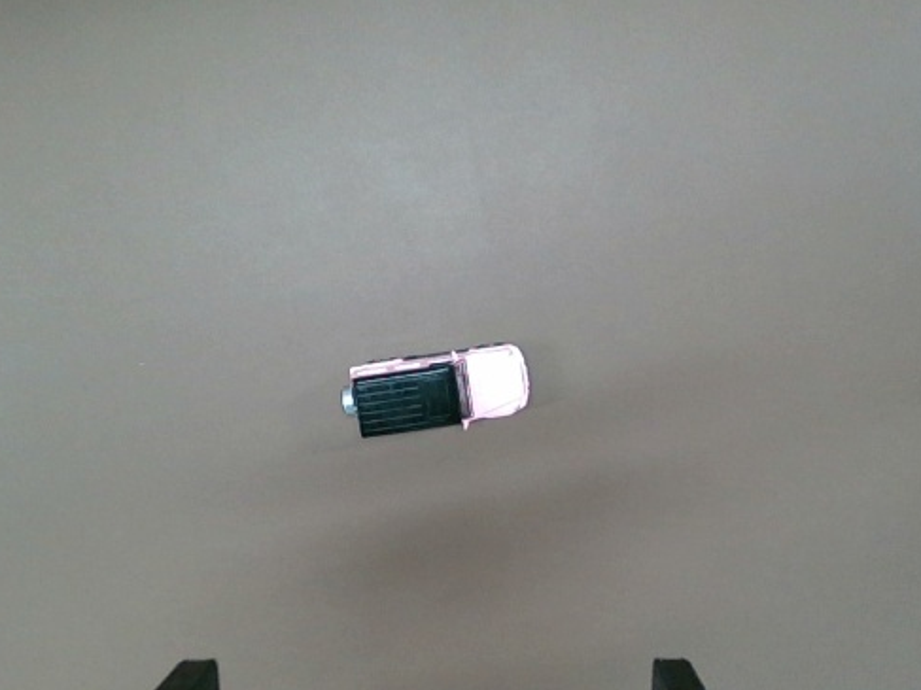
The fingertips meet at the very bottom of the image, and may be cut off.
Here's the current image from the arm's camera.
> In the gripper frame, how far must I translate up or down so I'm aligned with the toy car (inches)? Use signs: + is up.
1.5
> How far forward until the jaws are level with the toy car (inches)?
14.0
